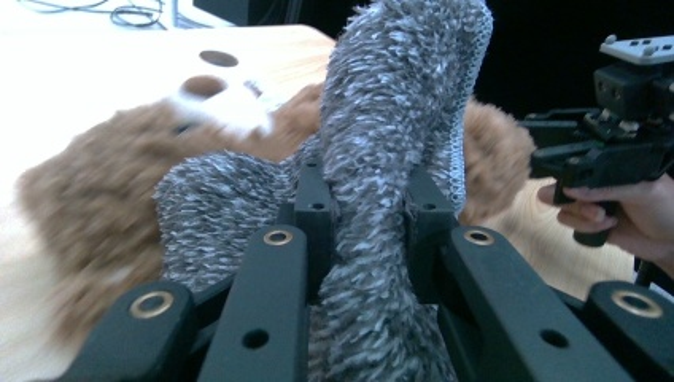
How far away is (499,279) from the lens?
0.06m

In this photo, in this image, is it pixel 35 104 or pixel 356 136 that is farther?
pixel 35 104

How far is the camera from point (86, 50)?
1.212 ft

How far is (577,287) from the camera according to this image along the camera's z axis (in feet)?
1.02

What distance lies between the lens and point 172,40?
1.450 ft

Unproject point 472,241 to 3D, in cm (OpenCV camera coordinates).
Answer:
(3.0, 1.1, 7.7)

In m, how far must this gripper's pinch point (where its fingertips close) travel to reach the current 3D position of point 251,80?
0.36

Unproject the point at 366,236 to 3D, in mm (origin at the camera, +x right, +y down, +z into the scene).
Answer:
(7, 11, 87)

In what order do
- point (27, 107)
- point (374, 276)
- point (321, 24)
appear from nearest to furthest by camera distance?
point (374, 276), point (27, 107), point (321, 24)

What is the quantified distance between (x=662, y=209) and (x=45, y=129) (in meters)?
0.47

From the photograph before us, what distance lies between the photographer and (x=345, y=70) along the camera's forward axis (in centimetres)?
10.3

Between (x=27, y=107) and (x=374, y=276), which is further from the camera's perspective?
(x=27, y=107)

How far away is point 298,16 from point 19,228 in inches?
63.74

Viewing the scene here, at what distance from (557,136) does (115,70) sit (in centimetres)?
42.6

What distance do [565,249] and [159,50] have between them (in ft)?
1.66

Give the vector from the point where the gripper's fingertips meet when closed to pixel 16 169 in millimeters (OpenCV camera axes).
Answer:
(-227, -10, 130)

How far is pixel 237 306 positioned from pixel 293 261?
0.01 metres

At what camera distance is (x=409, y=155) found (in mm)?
100

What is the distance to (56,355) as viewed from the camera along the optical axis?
0.17m

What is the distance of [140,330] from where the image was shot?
0.05 metres

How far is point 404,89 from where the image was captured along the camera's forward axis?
101 mm

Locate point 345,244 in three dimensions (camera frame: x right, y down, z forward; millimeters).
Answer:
(2, 13, 87)

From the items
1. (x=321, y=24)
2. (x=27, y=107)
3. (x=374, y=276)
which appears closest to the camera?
(x=374, y=276)

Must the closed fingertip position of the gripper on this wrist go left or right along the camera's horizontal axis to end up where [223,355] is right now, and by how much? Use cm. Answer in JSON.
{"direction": "left", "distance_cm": 2.1}

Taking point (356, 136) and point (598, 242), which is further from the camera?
point (598, 242)

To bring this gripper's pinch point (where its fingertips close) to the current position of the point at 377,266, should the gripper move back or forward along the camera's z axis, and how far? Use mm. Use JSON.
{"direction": "back", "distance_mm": 24}
